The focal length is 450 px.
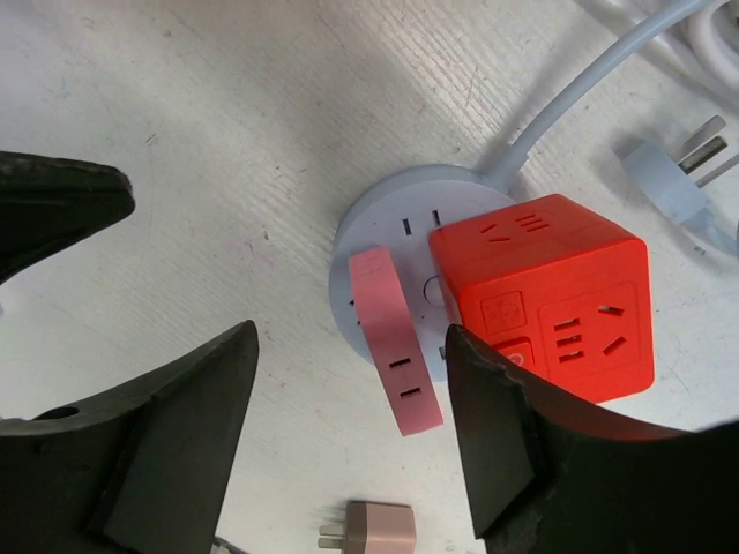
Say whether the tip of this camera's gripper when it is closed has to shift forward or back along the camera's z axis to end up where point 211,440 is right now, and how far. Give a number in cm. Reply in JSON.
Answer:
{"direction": "back", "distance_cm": 4.2}

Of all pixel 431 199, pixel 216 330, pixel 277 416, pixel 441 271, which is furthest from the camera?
pixel 277 416

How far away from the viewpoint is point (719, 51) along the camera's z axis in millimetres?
163

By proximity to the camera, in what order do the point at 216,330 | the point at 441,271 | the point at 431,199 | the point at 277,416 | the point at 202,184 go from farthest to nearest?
the point at 277,416
the point at 216,330
the point at 202,184
the point at 431,199
the point at 441,271

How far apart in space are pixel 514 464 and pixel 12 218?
10.4 cm

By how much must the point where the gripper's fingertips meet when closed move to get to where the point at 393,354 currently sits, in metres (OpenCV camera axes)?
(0.014, 0.007, 0.001)

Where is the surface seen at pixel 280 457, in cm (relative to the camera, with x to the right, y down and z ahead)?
(-5.7, 11.0, 28.4)

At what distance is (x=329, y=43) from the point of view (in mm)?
188

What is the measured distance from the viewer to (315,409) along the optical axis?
268 mm

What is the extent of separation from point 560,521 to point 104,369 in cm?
26.4

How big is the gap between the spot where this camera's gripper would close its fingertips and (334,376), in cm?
11.5

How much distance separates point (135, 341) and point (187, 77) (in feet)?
0.467

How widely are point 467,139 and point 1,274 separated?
0.175 meters

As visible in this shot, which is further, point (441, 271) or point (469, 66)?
point (469, 66)

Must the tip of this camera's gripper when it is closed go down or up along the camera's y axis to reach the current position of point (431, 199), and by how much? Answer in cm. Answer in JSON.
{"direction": "up", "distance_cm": 5.1}

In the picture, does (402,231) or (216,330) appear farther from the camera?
(216,330)

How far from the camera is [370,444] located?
279mm

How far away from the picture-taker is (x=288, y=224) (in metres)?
0.221

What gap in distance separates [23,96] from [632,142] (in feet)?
0.893

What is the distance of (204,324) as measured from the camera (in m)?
0.244

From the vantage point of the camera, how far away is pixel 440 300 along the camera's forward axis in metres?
0.204

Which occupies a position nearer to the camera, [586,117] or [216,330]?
[586,117]

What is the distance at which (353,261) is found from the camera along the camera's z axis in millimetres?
180

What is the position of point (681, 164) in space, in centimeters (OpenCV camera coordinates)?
(13.6, -5.2, 19.5)

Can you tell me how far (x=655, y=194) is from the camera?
0.599ft

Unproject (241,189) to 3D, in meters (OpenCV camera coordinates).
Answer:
(-0.061, -0.044, 0.214)

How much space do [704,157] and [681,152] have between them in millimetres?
19
